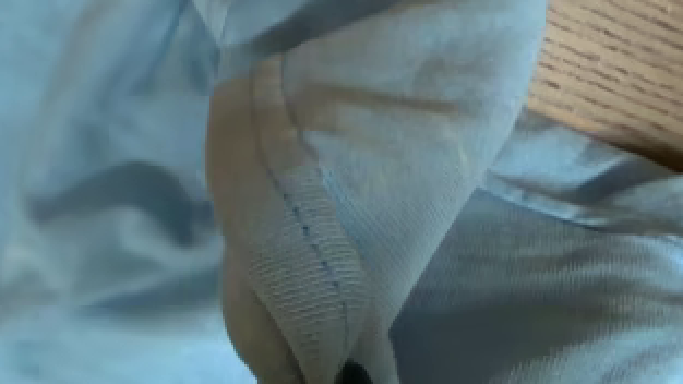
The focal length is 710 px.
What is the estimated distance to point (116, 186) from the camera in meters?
0.21

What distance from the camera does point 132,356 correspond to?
0.23m

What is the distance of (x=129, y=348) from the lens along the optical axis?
226 mm

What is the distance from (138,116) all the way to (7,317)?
3.12 inches

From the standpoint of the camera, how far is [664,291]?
0.22 m

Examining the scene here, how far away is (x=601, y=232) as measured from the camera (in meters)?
0.22

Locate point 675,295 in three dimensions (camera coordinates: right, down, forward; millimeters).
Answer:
(101, 31, 220)

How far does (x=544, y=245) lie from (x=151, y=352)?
0.13 meters

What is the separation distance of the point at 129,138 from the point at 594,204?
0.14 m

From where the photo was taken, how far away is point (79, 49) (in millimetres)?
203

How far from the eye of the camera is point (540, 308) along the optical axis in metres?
0.22

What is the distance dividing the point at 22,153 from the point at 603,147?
177 mm

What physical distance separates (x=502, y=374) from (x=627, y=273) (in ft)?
0.16

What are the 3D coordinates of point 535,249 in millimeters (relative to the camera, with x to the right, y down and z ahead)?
(59, 17, 219)

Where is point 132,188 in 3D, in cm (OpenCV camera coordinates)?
(-6.4, -0.1, 21.4)

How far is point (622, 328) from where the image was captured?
219 mm

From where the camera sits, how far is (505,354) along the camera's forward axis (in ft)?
0.72

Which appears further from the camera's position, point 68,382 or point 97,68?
point 68,382
